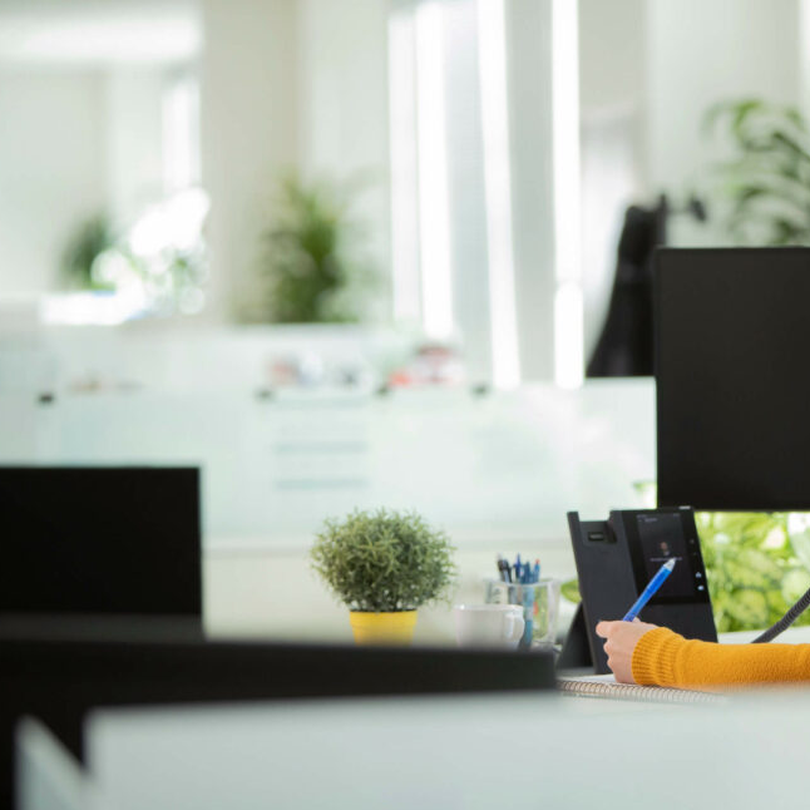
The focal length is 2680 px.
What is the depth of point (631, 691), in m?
3.120
